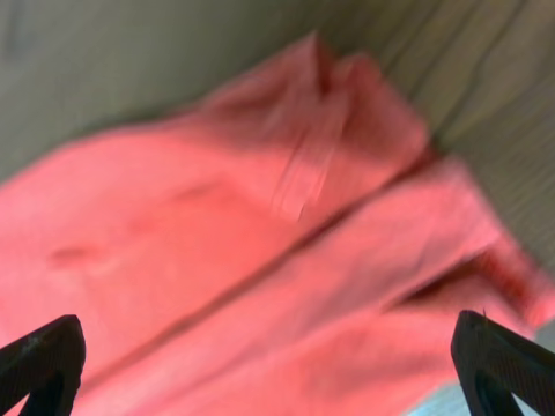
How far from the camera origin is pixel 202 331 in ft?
0.794

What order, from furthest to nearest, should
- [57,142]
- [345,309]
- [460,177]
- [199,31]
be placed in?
[57,142], [199,31], [345,309], [460,177]

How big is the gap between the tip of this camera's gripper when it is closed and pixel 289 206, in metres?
0.128

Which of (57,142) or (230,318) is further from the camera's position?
(57,142)

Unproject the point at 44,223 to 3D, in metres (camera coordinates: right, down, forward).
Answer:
(-0.178, 0.012, 0.280)

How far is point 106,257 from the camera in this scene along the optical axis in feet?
0.864

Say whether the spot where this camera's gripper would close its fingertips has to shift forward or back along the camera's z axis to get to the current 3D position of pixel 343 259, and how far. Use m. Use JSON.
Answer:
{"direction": "forward", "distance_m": 0.122}

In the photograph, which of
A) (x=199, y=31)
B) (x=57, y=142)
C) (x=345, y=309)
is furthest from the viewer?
(x=57, y=142)

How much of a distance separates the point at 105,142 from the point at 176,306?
124 mm

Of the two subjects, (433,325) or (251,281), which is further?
(251,281)

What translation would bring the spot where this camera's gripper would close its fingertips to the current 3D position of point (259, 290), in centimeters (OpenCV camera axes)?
(-0.8, 1.6, 13.6)

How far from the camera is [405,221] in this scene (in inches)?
8.14

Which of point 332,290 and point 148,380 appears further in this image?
point 148,380

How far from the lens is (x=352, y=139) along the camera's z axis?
8.32 inches

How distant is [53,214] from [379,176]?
9.33 inches

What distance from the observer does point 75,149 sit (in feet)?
0.885

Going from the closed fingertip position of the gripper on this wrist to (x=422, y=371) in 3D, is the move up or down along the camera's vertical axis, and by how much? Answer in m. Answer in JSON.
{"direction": "down", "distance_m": 0.054}

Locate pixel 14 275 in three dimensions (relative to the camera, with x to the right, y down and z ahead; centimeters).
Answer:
(-20.9, 5.4, 28.9)

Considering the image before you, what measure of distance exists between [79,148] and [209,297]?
0.146 metres

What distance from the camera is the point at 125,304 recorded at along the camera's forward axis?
25.9 cm

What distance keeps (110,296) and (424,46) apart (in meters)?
0.256

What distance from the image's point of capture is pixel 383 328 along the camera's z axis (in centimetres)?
21.1

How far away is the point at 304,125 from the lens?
8.17 inches

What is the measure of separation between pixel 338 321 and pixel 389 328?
2.8 centimetres

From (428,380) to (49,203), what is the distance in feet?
0.927

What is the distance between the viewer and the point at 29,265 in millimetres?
284

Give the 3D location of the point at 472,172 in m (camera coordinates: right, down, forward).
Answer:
(0.101, -0.018, 0.198)
